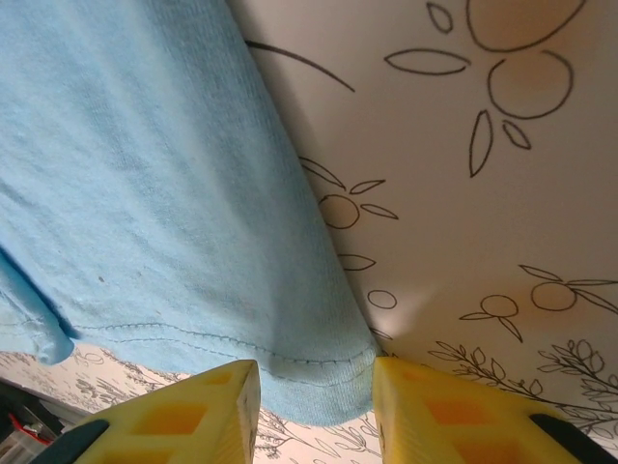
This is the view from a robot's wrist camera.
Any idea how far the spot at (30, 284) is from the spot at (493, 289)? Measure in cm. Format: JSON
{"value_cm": 17.0}
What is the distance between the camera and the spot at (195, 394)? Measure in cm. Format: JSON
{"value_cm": 7.2}
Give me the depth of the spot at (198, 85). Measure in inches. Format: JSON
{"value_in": 2.5}
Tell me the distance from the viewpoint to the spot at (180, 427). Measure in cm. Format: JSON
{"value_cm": 7.0}
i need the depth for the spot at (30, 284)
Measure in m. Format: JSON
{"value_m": 0.152}
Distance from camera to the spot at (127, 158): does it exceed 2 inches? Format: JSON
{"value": true}
